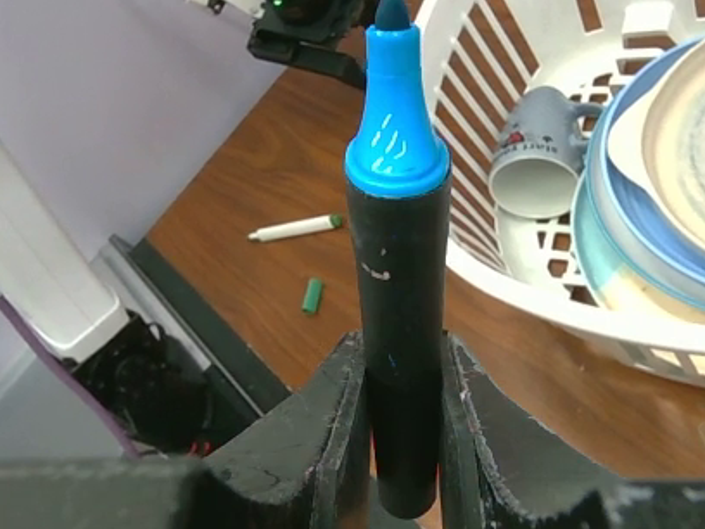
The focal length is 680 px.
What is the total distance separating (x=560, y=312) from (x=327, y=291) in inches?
12.80

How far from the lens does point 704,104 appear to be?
416mm

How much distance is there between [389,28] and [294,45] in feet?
1.88

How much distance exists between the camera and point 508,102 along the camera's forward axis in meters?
0.57

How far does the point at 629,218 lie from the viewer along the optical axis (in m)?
0.40

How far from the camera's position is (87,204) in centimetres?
78.4

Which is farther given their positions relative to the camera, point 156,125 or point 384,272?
point 156,125

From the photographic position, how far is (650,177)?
402 millimetres

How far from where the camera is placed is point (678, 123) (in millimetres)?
418

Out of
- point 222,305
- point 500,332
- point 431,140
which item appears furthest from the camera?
point 222,305

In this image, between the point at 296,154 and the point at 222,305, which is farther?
the point at 296,154

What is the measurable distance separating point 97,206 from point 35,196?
35.2cm

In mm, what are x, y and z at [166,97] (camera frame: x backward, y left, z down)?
(-779, 207, -187)

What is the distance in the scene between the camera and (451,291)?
1.782 ft

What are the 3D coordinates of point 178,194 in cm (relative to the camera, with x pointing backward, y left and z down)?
(-84.8, 21.0, -8.5)

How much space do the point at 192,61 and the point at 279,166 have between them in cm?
16.6

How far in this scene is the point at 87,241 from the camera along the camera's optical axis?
80.5 cm

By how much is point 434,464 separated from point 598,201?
0.32 meters

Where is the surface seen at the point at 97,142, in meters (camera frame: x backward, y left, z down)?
(-0.758, 0.274, -0.132)

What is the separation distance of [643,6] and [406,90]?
490mm

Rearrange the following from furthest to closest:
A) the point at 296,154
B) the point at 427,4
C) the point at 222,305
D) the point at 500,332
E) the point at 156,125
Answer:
the point at 156,125
the point at 296,154
the point at 222,305
the point at 500,332
the point at 427,4

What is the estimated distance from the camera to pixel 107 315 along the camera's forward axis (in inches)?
19.78
